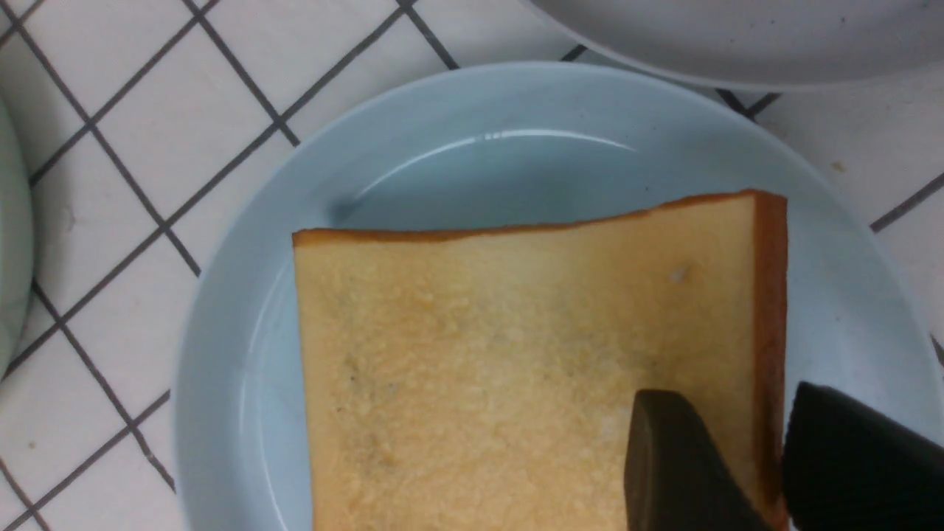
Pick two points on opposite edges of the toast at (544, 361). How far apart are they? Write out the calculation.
True size ≈ 9.9 cm
Edges: (303, 364), (784, 359)
Size in pixels = sqrt((784 - 303)^2 + (364 - 359)^2) = 481 px
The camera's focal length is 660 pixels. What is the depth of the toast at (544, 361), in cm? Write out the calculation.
Depth = focal length * true size / size in pixels = 660 * 9.9 / 481 = 13.6 cm
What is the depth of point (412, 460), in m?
0.140
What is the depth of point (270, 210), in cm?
19.0
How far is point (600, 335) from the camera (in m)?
0.128
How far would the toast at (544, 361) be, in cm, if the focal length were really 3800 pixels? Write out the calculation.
Depth = focal length * true size / size in pixels = 3800 * 9.9 / 481 = 78.2 cm
